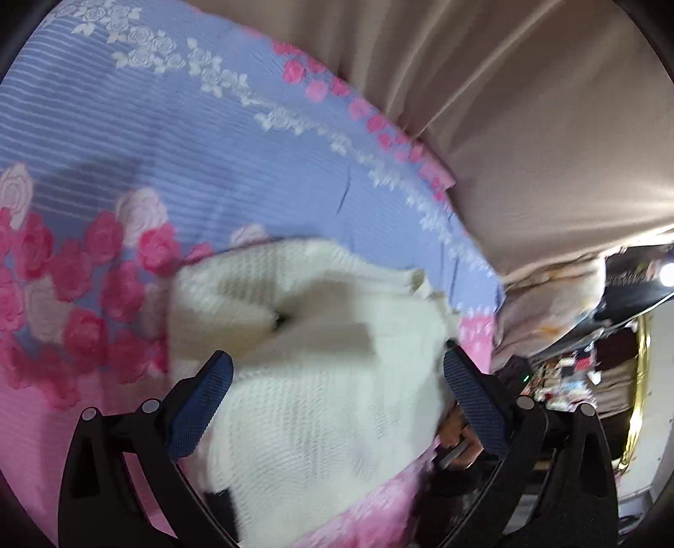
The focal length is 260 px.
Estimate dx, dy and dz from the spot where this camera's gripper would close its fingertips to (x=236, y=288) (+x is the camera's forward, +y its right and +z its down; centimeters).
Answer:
(4.3, -6.9, -2.9)

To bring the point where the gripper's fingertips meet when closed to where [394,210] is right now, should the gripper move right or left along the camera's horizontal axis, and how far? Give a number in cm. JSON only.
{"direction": "right", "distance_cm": 8.2}

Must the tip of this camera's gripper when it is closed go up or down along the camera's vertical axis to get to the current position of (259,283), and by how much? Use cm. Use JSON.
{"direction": "up", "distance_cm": 3.2}

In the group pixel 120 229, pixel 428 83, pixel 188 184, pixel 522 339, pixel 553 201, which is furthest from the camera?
pixel 522 339

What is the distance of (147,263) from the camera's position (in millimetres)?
134

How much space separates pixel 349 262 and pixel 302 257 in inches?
2.60

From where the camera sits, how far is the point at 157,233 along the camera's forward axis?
0.14 m

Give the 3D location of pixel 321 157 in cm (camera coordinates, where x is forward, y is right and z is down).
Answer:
(25.2, -1.5, -12.7)

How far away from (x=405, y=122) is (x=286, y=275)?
0.37 metres

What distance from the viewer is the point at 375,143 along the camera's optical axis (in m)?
0.35

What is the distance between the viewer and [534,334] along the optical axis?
75.8 centimetres

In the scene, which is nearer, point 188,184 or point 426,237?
point 188,184

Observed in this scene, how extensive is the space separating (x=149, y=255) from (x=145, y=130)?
89 mm

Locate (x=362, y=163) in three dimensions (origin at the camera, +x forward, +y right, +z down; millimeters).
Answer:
(297, 32, -142)

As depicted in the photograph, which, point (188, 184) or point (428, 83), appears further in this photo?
point (428, 83)

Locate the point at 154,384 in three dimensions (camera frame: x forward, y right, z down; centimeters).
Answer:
(12.9, -11.7, 6.8)

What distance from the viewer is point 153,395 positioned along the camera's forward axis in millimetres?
127

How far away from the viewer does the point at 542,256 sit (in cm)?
61.5

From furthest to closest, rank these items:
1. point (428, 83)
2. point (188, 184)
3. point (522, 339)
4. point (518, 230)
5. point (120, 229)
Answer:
point (522, 339), point (518, 230), point (428, 83), point (188, 184), point (120, 229)

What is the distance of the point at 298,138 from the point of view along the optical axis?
23.2 cm

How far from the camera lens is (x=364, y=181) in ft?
0.98

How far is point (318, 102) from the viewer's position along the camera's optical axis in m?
0.27

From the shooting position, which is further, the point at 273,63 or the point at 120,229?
the point at 273,63

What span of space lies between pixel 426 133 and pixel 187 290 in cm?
45.0

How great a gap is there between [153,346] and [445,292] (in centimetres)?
48.9

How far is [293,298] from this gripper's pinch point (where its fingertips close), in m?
0.09

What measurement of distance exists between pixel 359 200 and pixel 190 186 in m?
0.19
